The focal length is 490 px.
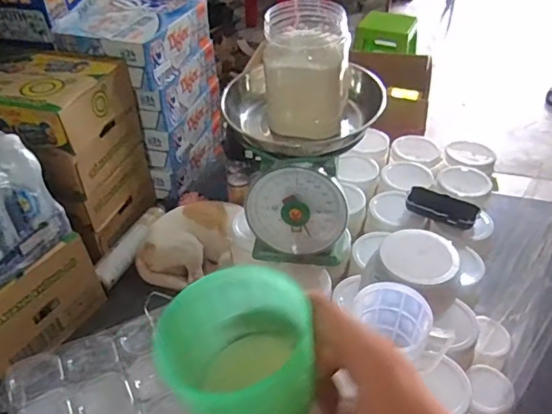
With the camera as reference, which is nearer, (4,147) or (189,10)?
(4,147)

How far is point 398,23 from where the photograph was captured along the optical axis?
2.326 m

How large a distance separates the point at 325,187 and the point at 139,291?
747 mm

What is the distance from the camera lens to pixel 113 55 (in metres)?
1.211

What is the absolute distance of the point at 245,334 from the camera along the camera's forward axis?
291mm

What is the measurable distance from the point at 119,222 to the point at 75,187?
0.642ft

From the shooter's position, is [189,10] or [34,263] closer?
[34,263]

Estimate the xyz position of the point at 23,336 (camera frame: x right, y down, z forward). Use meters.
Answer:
(-0.511, 0.264, 0.997)

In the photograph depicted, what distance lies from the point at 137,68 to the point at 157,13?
0.688ft

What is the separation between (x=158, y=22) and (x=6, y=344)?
839 millimetres

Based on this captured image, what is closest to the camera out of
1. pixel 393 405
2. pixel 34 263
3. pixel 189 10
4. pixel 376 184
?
pixel 393 405

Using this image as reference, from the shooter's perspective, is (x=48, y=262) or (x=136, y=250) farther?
(x=136, y=250)

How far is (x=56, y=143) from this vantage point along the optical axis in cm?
104.1

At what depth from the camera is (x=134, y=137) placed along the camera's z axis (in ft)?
4.316

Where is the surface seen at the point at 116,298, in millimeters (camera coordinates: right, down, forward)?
(-388, 222, 1194)

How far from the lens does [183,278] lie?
1.205 metres

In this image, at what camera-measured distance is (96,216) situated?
1187 mm

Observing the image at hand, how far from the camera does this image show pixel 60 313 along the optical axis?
107.5 centimetres

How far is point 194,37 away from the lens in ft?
4.613

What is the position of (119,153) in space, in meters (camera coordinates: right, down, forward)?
(-0.394, -0.133, 1.253)

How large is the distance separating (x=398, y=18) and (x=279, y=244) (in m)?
2.000

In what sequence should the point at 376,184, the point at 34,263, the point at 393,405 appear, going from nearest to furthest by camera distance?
the point at 393,405
the point at 376,184
the point at 34,263

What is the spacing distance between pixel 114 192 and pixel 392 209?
2.504ft
